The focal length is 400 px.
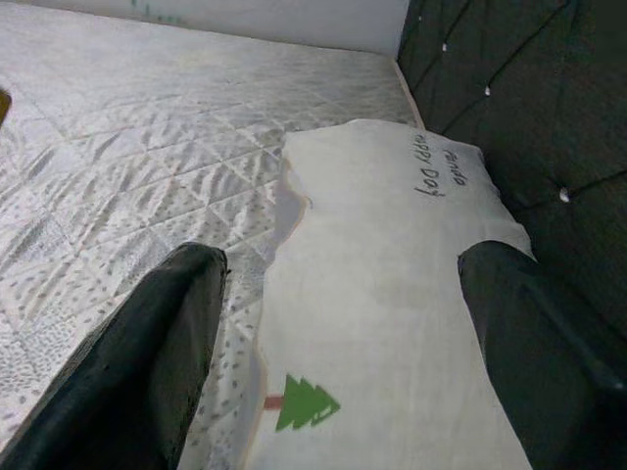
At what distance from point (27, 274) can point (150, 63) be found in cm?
70.1

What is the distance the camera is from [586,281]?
0.399 metres

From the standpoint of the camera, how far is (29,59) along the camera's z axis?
0.924 metres

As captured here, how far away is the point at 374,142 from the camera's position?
1.700 feet

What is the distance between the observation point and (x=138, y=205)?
0.597 m

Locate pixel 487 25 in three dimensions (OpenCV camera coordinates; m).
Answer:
(0.288, -0.340, 0.659)

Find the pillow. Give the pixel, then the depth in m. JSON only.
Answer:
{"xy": [392, 255], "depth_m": 0.357}

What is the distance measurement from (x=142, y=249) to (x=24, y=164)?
28.6cm

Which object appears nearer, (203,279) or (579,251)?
(203,279)

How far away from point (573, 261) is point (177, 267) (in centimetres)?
45.5

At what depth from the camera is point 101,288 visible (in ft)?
1.566

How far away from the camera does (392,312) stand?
12.43 inches

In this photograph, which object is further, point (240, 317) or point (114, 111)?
point (114, 111)

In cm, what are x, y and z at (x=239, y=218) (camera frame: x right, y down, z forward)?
(-11.4, -1.7, 60.6)

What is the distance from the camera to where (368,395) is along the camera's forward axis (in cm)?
27.7

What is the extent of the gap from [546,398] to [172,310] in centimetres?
6.7

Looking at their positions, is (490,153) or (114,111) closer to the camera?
(490,153)

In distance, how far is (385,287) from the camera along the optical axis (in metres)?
0.333
